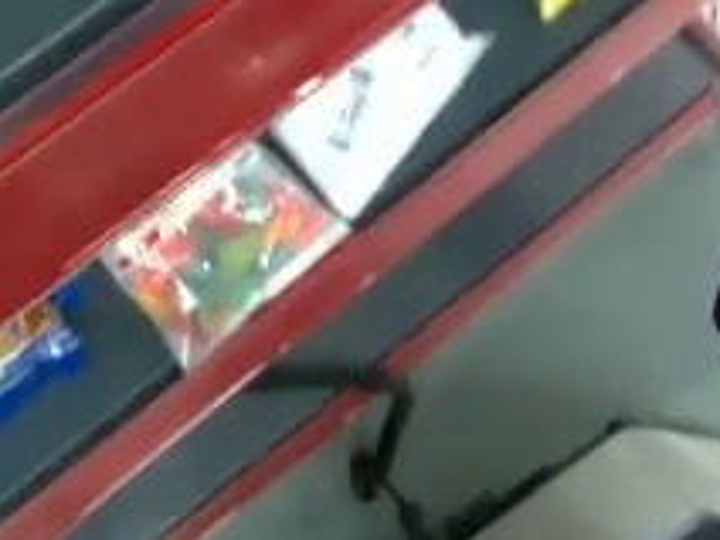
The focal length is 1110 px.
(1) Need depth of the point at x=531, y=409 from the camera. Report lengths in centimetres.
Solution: 117.6
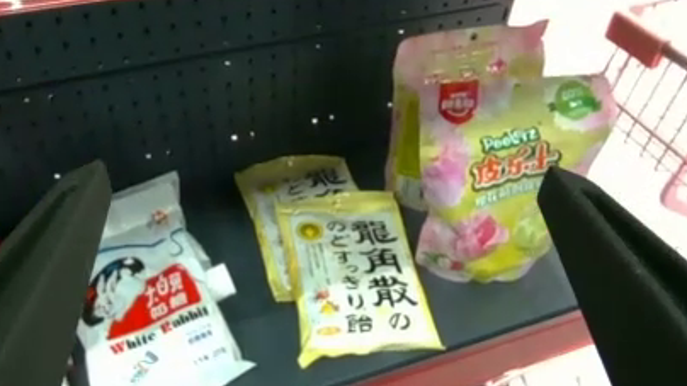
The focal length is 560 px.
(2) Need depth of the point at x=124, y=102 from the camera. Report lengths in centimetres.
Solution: 54.5
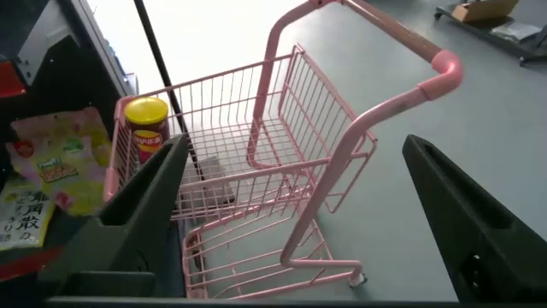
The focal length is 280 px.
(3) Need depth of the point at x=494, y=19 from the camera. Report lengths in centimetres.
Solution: 246.1
